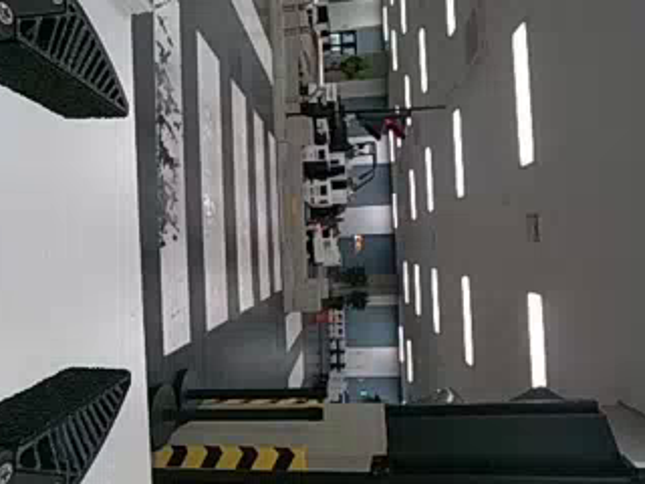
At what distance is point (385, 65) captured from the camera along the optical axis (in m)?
12.88

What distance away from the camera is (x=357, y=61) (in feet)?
42.60

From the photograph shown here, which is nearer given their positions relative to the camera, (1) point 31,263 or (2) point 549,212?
(1) point 31,263

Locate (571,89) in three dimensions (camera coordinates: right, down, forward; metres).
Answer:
(1.809, -1.113, 3.307)

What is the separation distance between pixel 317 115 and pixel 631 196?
627.8cm

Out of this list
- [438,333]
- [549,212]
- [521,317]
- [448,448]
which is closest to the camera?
[448,448]

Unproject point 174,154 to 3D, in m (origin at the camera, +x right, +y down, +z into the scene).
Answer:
(-0.929, -0.550, 2.676)

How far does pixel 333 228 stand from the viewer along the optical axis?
9857 millimetres

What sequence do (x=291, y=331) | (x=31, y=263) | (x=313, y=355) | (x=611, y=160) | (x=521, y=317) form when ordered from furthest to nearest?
1. (x=313, y=355)
2. (x=291, y=331)
3. (x=521, y=317)
4. (x=611, y=160)
5. (x=31, y=263)

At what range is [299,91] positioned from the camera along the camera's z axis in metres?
7.93

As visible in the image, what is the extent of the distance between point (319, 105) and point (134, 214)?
27.576 ft

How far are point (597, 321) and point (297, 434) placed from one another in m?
2.16

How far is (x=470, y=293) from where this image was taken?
627.7 centimetres

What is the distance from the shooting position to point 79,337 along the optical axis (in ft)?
1.64

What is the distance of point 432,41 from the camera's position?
7.87m

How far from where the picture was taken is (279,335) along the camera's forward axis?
6207mm

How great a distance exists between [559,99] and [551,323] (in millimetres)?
1803

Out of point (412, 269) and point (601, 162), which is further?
point (412, 269)

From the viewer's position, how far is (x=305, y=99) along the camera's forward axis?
716.2cm

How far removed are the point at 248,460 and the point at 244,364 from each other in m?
2.06

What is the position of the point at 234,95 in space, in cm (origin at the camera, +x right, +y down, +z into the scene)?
(-86.1, -143.0, 421.6)

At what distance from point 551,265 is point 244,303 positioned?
2.75m
